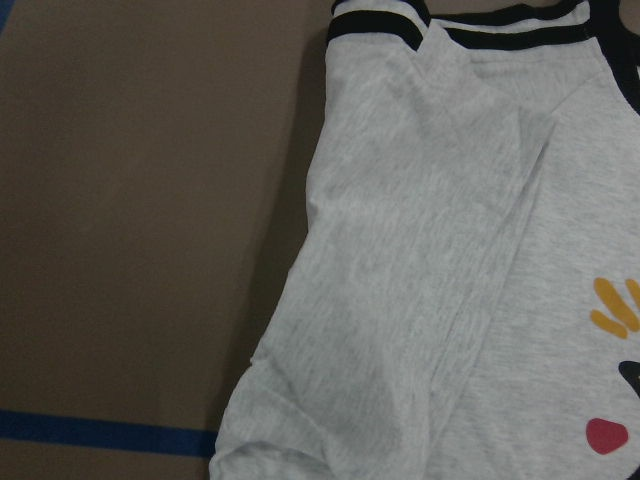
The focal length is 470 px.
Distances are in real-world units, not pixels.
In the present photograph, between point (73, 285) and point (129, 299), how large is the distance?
0.023 m

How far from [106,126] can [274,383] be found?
0.141 metres

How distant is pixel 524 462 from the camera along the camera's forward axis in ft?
0.643

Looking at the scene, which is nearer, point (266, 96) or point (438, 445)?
point (438, 445)

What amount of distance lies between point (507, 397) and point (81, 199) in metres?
0.204

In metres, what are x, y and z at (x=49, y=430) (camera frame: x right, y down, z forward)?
(-0.101, 0.070, 0.172)

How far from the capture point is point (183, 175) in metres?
0.216

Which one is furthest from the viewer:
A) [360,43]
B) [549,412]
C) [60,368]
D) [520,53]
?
[520,53]

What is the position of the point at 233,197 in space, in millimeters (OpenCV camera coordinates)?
(-41, -21, 218)

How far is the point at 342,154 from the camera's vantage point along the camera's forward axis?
208 millimetres

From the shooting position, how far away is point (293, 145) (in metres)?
0.232

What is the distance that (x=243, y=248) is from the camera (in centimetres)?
21.1

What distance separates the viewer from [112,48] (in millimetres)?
228

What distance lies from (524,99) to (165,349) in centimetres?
22.2

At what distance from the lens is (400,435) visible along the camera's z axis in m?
0.177

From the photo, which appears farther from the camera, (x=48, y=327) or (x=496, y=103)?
(x=496, y=103)

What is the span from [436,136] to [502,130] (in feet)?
0.132

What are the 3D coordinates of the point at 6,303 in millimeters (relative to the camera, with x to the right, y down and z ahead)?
(-126, 24, 185)

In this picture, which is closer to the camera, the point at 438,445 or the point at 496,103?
the point at 438,445

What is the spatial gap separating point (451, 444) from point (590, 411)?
0.070 m

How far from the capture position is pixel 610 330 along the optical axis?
0.224 metres

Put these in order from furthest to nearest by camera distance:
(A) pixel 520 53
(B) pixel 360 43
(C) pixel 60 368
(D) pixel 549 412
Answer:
(A) pixel 520 53 → (B) pixel 360 43 → (D) pixel 549 412 → (C) pixel 60 368

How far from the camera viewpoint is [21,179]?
201 mm
